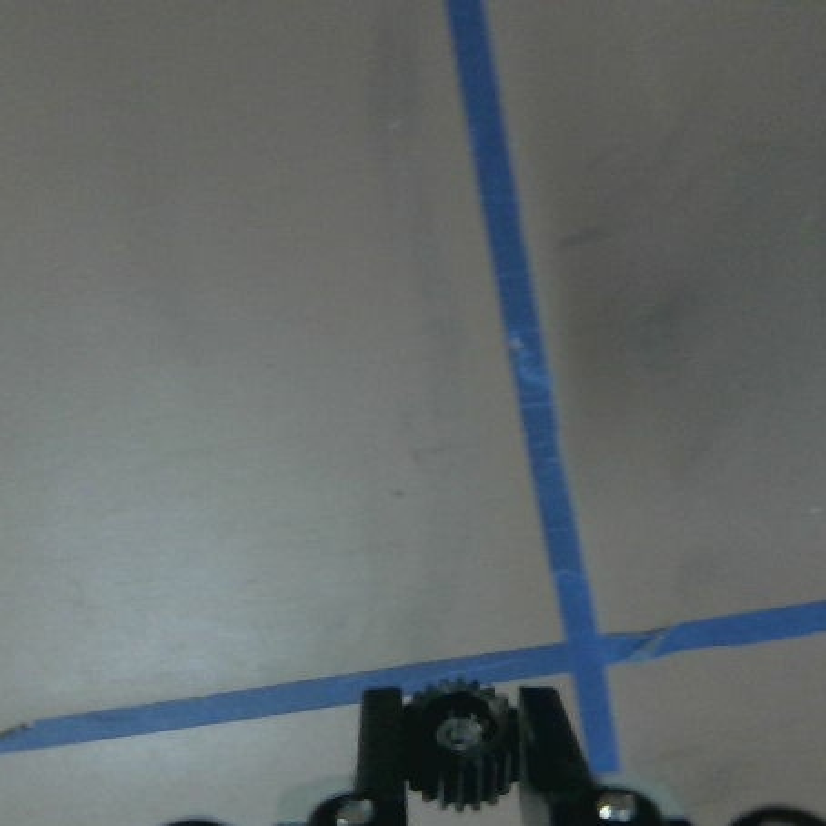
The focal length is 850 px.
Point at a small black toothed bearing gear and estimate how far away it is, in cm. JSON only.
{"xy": [463, 728], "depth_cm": 15.4}
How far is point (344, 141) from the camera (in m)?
0.230
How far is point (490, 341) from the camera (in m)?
0.238
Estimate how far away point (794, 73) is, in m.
0.220
